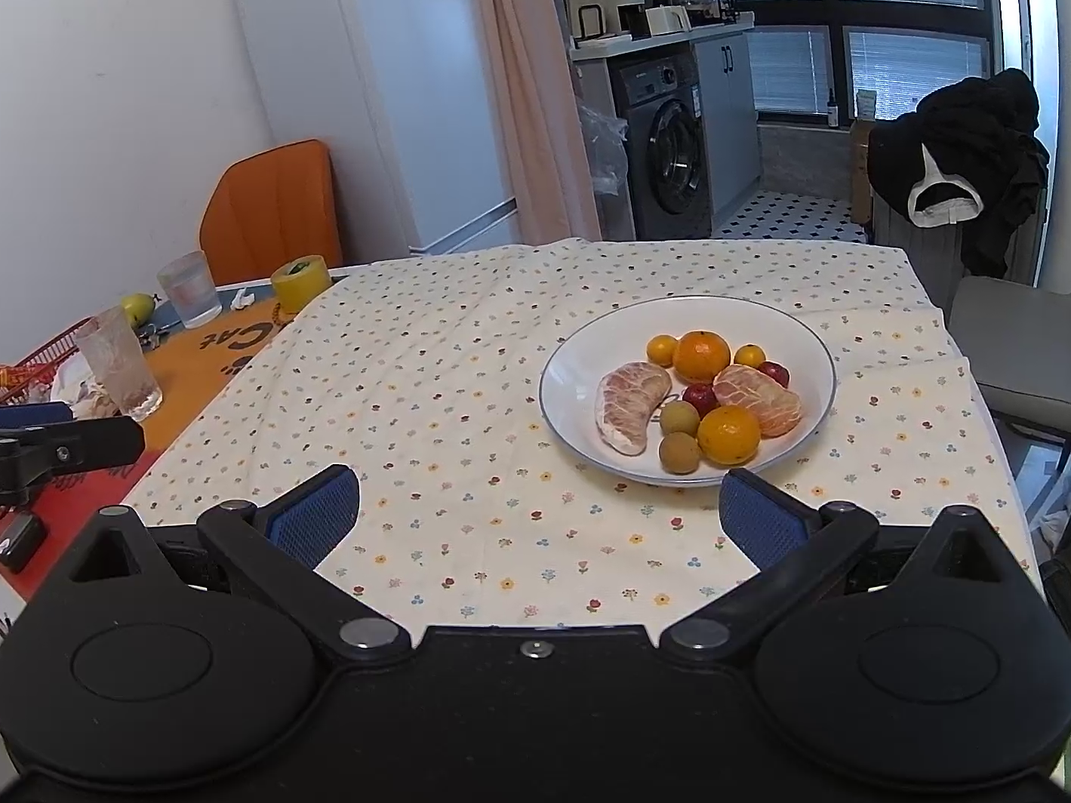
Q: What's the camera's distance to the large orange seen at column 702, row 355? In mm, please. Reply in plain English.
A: The large orange seen at column 702, row 355 has a depth from the camera of 396 millimetres.
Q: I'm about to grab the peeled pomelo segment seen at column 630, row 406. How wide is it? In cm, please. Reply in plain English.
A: From the image, the width of the peeled pomelo segment seen at column 630, row 406 is estimated at 4.2 centimetres.
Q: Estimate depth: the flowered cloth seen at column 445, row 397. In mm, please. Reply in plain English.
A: The flowered cloth seen at column 445, row 397 is at a depth of 471 millimetres.
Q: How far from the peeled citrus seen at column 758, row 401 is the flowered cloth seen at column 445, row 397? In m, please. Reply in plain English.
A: Measured point to point, the flowered cloth seen at column 445, row 397 and the peeled citrus seen at column 758, row 401 are 0.255 metres apart.
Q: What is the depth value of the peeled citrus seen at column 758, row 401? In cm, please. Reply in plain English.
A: From where the picture was taken, the peeled citrus seen at column 758, row 401 is about 34.6 centimetres away.
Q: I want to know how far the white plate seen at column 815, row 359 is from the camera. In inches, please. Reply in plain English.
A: The white plate seen at column 815, row 359 is at a depth of 14.2 inches.
